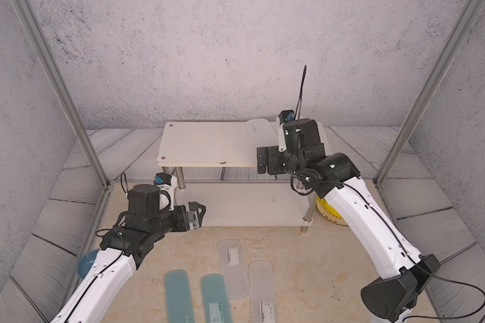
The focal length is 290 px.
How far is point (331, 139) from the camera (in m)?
1.126
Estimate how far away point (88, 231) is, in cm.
113.8
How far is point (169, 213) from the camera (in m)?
0.690
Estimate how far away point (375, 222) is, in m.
0.501
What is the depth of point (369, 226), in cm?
50.0
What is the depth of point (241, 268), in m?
0.967
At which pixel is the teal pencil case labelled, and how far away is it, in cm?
(217, 305), 87.6 cm
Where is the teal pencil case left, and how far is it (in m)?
(182, 322), 0.846 m
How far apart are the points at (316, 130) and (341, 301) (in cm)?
58.5
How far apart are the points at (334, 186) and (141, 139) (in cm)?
82.2
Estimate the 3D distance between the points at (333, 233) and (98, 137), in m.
0.956
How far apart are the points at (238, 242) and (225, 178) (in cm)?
34.2
